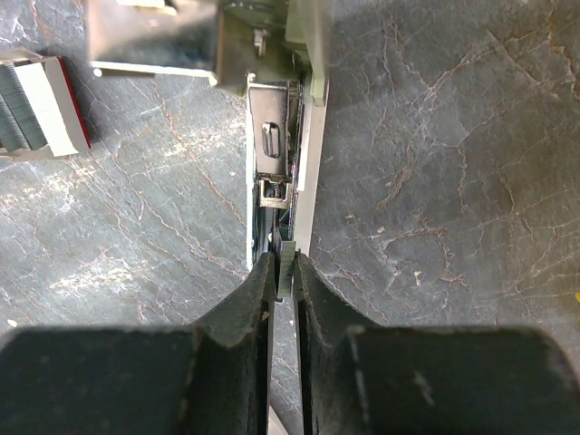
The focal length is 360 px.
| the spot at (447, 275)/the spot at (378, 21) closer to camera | the spot at (378, 21) |
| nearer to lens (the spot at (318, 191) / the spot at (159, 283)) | the spot at (318, 191) |
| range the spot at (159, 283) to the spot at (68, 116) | 3.9 inches |
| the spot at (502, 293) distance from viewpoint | 6.8 inches |
